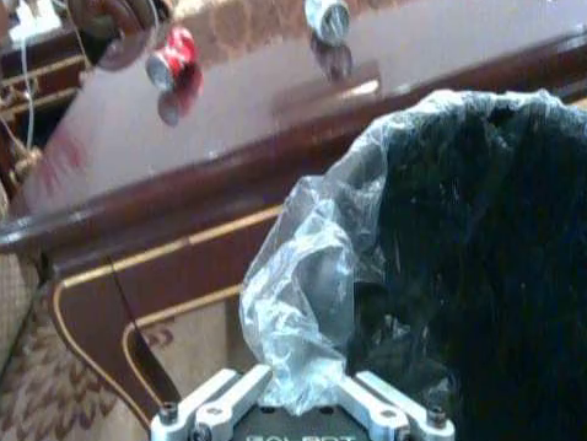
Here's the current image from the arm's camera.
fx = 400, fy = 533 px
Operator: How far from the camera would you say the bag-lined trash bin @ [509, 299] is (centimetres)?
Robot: ~22.0 centimetres
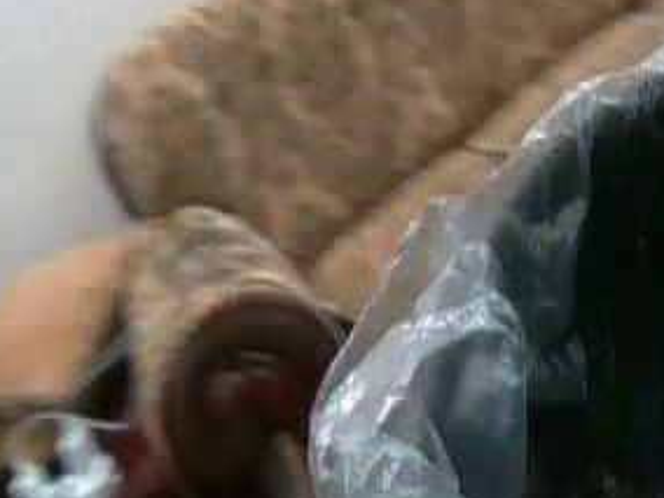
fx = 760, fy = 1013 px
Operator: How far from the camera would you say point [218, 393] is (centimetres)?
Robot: ~118.6 centimetres
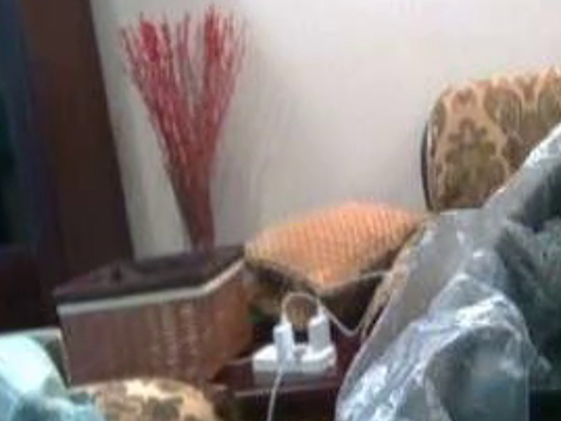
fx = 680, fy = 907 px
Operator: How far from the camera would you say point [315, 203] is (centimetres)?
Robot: ~232.2 centimetres
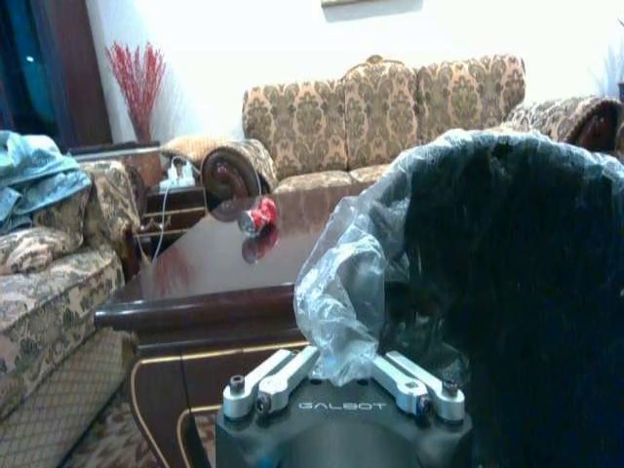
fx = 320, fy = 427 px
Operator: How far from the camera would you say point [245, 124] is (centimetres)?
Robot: ~222.0 centimetres
